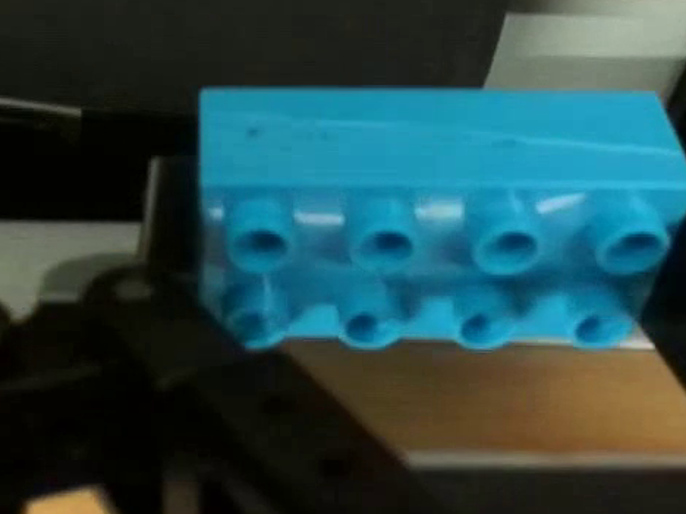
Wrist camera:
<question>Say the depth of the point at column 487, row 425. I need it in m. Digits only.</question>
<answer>0.195</answer>
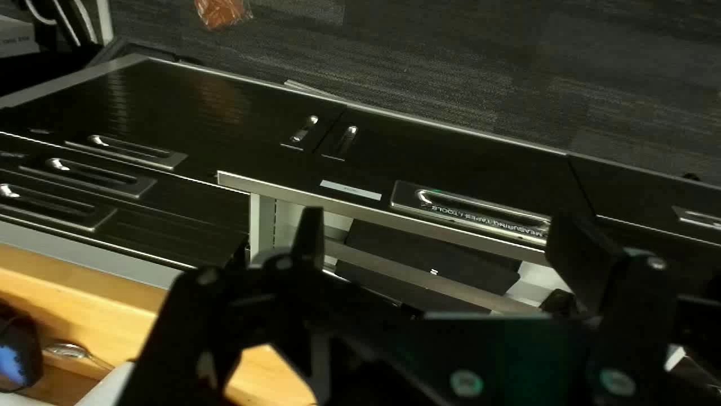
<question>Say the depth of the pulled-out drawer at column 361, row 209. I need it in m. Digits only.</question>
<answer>0.451</answer>
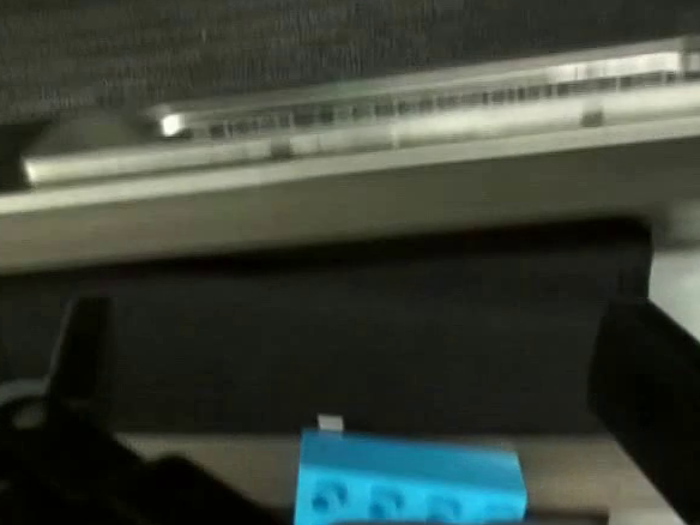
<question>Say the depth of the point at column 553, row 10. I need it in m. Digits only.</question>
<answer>1.108</answer>
